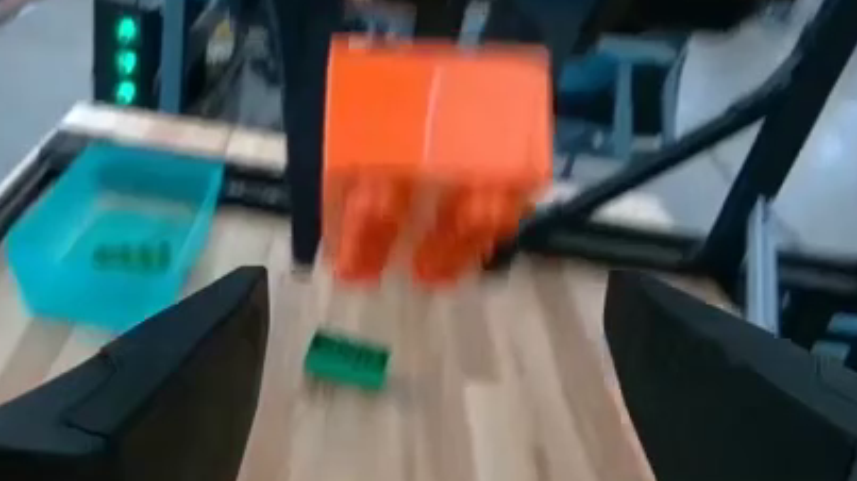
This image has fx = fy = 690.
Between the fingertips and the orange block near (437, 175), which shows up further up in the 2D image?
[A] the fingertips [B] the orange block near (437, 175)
B
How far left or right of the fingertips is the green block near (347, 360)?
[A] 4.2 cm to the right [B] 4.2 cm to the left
B
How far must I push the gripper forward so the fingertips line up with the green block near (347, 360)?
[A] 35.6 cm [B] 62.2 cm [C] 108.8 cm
A
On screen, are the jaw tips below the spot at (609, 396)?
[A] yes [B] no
B
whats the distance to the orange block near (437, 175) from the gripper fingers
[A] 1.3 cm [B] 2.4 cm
B
